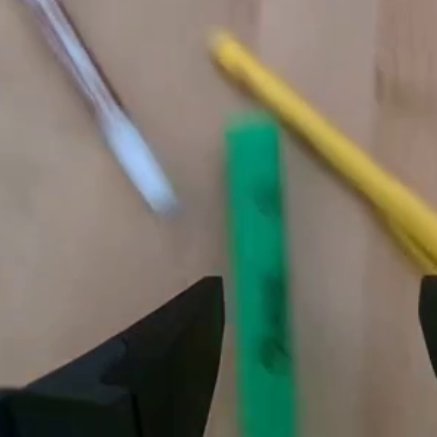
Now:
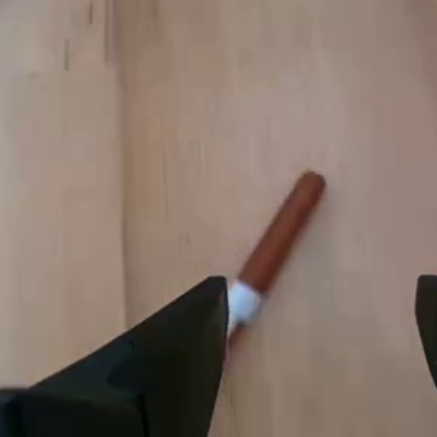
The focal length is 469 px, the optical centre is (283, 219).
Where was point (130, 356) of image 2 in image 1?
on the gripper
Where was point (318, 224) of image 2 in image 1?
out of view
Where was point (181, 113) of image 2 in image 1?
out of view
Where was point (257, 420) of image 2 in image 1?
out of view
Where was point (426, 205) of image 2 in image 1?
out of view
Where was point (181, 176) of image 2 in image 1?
out of view
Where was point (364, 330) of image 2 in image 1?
[74, 12]
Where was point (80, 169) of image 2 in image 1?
out of view
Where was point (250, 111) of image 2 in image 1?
out of view
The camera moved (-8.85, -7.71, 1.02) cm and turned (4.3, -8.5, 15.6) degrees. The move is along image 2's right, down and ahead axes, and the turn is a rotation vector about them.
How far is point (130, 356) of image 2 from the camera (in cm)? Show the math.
Match in image 1: it moves with the camera, so can't triangulate
Estimated depth ≈ 6.7 cm
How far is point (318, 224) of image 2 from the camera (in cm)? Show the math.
Match in image 1: out of view, so can't triangulate
Estimated depth ≈ 17.0 cm
